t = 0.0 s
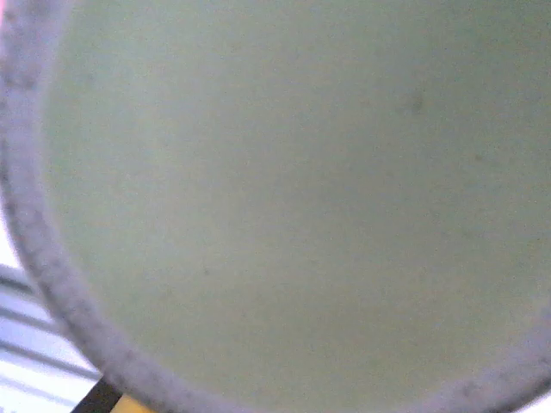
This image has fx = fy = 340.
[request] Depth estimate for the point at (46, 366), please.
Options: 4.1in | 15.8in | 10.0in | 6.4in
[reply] 10.0in
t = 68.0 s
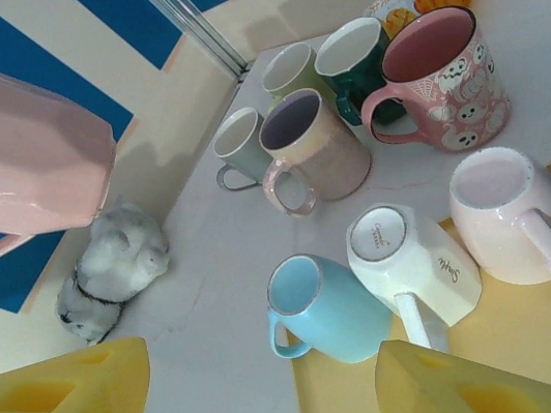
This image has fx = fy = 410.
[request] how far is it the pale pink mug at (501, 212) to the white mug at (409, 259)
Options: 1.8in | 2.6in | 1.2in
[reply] 2.6in
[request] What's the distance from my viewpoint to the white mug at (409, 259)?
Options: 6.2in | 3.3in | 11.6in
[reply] 11.6in
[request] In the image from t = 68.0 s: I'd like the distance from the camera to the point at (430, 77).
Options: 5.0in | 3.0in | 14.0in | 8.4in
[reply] 14.0in
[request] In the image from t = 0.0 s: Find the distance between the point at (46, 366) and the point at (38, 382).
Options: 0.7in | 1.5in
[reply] 0.7in
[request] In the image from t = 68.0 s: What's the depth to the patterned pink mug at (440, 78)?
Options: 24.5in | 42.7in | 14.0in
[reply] 14.0in
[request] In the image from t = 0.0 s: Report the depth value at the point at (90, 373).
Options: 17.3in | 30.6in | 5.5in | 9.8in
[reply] 9.8in
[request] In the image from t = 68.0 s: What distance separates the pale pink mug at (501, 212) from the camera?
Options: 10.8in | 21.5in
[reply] 10.8in
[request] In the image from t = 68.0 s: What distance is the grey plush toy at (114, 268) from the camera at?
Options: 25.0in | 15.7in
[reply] 25.0in
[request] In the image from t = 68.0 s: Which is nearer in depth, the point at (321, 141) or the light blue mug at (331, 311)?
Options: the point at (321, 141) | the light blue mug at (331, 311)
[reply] the light blue mug at (331, 311)
